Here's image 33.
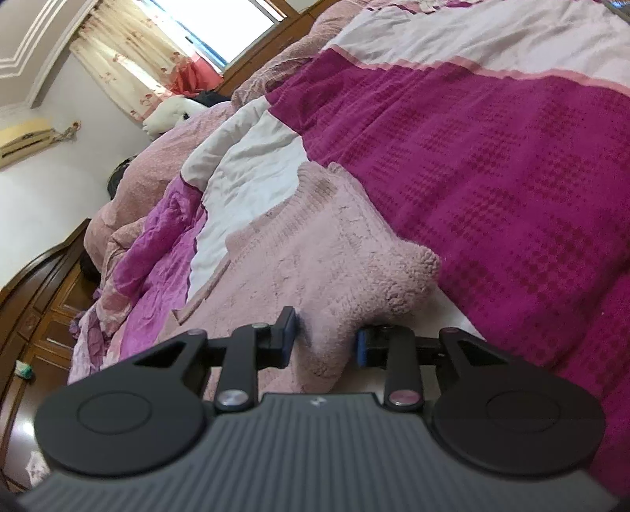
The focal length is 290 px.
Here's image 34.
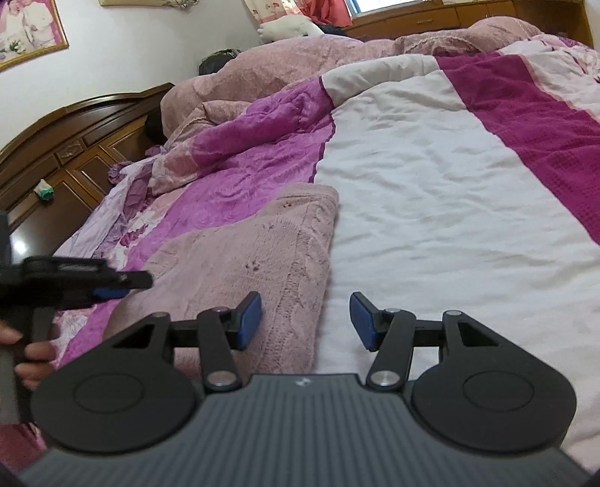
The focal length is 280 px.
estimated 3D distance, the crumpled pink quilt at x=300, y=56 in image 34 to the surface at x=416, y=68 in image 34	60.4 cm
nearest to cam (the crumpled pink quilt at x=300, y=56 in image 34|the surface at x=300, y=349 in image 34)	the surface at x=300, y=349 in image 34
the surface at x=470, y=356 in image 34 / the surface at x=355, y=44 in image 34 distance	122.3 cm
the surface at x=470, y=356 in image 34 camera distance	5.7 cm
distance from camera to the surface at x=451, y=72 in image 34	43.1 cm
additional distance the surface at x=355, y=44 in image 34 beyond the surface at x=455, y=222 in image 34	72.6 cm
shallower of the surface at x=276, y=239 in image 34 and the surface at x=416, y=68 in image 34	the surface at x=276, y=239 in image 34
